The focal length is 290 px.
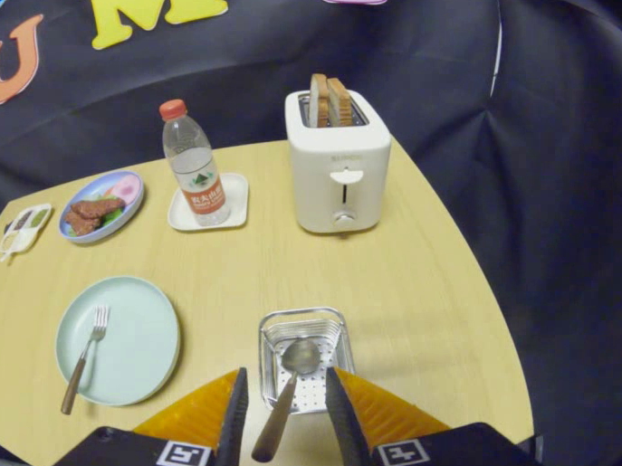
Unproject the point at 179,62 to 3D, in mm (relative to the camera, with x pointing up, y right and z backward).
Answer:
(474, -297, -526)

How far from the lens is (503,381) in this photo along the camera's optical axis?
0.25 meters

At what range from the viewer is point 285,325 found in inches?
9.98

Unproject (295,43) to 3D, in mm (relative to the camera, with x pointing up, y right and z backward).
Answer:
(515, -24, -547)

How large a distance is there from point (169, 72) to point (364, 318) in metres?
0.72

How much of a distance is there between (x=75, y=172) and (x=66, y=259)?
45.4 cm

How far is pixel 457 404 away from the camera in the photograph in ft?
0.77

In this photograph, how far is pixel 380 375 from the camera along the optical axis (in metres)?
0.28

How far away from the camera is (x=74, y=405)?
0.22 meters

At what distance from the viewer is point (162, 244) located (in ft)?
1.40

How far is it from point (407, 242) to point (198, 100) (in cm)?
60.9

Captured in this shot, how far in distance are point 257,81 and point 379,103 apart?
322mm

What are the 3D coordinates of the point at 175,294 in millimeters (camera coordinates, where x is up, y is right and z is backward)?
(-95, -185, -361)

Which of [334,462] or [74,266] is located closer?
[334,462]

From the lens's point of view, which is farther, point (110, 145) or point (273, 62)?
point (110, 145)

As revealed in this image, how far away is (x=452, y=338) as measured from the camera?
300 mm

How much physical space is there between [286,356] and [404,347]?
0.14m

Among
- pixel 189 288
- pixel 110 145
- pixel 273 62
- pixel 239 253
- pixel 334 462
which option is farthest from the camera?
pixel 110 145

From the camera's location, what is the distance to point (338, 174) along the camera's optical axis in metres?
0.32

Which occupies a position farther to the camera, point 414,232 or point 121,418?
point 414,232

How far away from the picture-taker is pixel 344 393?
0.11 metres

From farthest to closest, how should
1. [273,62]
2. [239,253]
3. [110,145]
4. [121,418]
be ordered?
[110,145]
[273,62]
[239,253]
[121,418]

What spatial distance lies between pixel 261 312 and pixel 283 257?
0.318 feet
